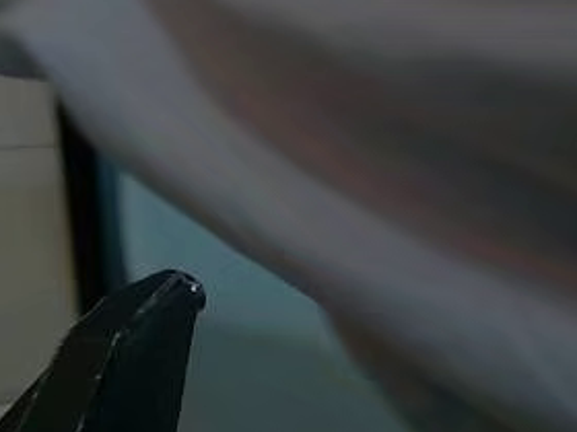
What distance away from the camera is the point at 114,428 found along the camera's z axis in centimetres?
8.5

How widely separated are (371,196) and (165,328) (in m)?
0.055

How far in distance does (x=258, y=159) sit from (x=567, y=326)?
6.2cm

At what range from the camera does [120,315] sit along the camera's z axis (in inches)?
3.80

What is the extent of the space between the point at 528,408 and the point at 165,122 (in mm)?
84

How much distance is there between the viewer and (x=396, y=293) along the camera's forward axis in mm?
124

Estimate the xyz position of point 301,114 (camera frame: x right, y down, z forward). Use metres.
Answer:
(0.003, -0.018, 0.151)

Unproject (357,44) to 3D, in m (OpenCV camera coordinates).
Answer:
(0.013, -0.031, 0.150)

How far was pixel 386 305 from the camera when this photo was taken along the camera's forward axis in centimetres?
12.3

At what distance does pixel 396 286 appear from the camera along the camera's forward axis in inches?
4.92

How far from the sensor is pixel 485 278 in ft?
0.379

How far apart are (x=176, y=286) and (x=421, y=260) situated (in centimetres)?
3.8

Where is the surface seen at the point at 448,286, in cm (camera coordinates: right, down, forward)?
(2.3, 1.0, 11.8)

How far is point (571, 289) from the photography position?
10.9cm

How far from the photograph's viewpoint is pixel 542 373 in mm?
117

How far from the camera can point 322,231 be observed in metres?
0.141
